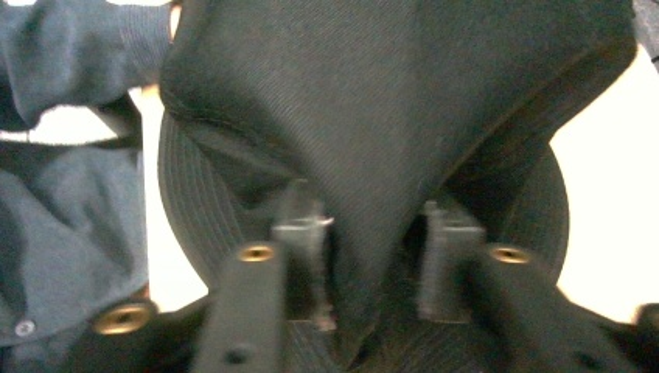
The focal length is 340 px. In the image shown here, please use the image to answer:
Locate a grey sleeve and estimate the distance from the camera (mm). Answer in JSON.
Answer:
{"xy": [70, 195], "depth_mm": 370}

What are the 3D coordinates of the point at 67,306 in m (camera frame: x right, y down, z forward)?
(-0.248, 0.115, 0.318)

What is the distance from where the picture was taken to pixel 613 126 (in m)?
0.386

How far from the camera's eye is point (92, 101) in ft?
1.254

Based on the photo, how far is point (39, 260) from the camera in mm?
319

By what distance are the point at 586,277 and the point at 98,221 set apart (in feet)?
1.692

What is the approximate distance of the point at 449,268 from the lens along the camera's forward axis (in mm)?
82

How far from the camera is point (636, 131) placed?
1.260 ft

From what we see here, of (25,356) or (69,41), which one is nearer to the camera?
(25,356)

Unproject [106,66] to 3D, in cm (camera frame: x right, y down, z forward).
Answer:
(-22.9, -12.4, 34.5)

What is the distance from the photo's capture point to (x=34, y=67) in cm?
33.7

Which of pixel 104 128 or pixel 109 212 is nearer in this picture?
pixel 109 212

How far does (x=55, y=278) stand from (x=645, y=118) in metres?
0.652

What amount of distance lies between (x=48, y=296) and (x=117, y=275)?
56mm

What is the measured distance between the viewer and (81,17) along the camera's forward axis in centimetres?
32.1

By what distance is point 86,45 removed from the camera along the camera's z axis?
32.9 cm

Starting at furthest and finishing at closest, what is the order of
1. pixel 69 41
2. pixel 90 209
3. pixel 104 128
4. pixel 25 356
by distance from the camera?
pixel 104 128 → pixel 90 209 → pixel 69 41 → pixel 25 356

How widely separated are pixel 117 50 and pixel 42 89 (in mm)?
95
